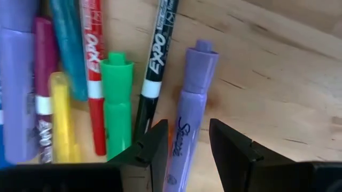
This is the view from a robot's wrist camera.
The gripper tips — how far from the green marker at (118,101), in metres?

0.047 m

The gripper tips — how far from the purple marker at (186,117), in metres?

0.007 m

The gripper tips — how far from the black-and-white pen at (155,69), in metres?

0.041 m

